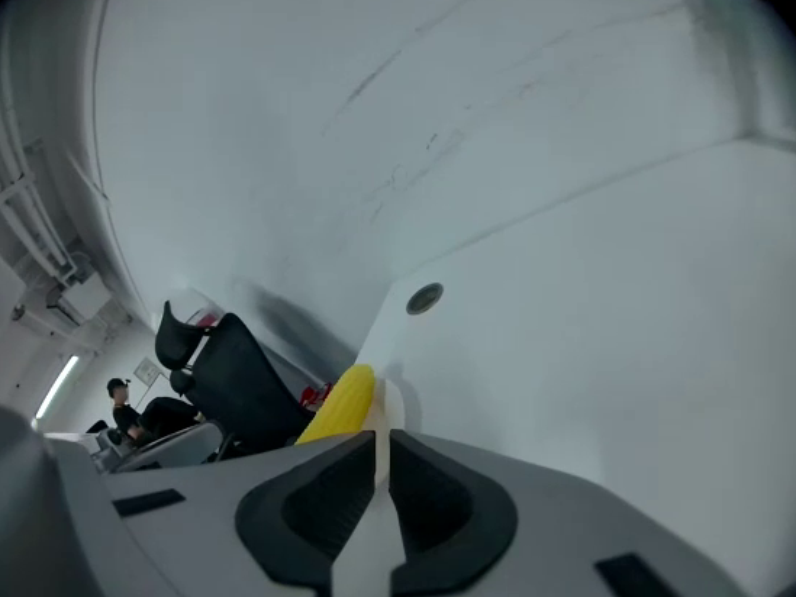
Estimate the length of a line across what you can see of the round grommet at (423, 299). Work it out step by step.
Physical size ~ 7.2 cm
Opposite edges: (409, 314), (439, 284)
Apparent size = sqrt((439 - 409)**2 + (314 - 284)**2) = 42 px
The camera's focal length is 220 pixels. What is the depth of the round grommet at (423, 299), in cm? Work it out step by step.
Depth = focal length * physical size / apparent size = 220 * 7.2 / 42 = 37.7 cm
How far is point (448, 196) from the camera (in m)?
0.33
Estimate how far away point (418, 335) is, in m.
0.30
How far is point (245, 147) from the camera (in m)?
0.35
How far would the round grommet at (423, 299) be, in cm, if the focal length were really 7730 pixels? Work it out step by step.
Depth = focal length * physical size / apparent size = 7730 * 7.2 / 42 = 1325.1 cm
